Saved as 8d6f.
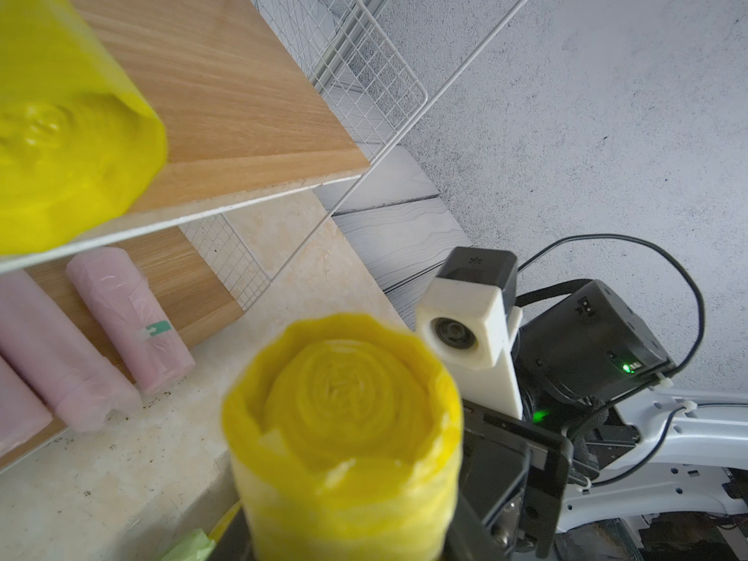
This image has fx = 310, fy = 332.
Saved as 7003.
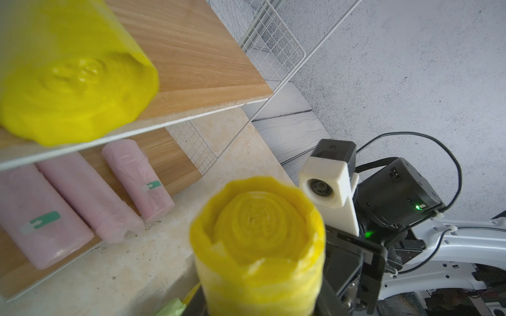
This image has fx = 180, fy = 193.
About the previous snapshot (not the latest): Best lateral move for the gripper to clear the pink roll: right.
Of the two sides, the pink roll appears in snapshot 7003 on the left.
